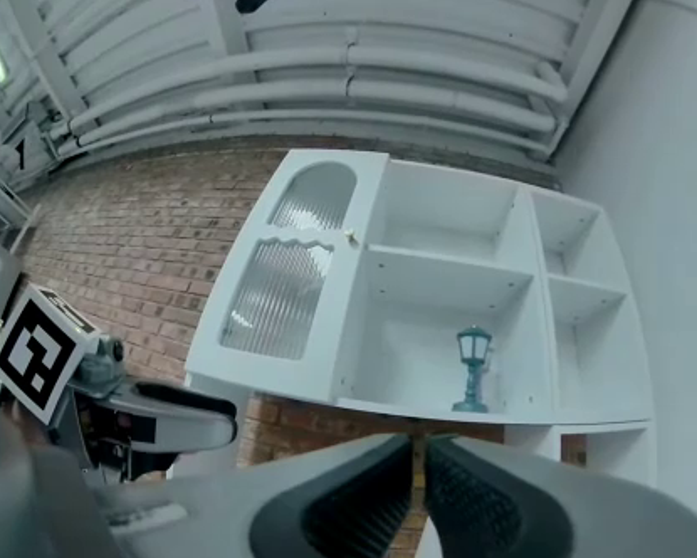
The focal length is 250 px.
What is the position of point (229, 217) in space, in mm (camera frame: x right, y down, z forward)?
(-535, -272, 1128)

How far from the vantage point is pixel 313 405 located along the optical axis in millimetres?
698

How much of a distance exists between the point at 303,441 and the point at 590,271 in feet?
3.374

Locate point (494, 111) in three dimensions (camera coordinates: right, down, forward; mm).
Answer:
(623, -800, 932)

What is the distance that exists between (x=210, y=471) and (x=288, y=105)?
170.2cm

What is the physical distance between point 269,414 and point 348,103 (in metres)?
1.446

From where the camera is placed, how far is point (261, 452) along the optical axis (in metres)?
0.649

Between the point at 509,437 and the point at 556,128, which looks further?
the point at 556,128

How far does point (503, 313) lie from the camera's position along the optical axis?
60.5cm

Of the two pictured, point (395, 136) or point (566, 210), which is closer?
point (566, 210)

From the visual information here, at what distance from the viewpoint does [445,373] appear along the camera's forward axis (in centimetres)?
60.5

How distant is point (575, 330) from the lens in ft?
1.916

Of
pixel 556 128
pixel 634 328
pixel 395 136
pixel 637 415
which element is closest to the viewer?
pixel 637 415

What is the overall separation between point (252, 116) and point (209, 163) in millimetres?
357

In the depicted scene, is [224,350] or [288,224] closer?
[224,350]

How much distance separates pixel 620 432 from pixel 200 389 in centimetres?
96.7

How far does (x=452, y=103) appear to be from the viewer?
986 mm

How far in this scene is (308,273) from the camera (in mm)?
538

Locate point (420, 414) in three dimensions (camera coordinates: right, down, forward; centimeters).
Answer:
(11.3, 22.9, 37.7)

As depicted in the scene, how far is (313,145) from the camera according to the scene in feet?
4.454

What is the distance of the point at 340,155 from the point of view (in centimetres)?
72.2

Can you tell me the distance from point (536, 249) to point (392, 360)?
475 millimetres

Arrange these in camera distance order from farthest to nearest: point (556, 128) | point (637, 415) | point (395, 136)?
point (395, 136), point (556, 128), point (637, 415)
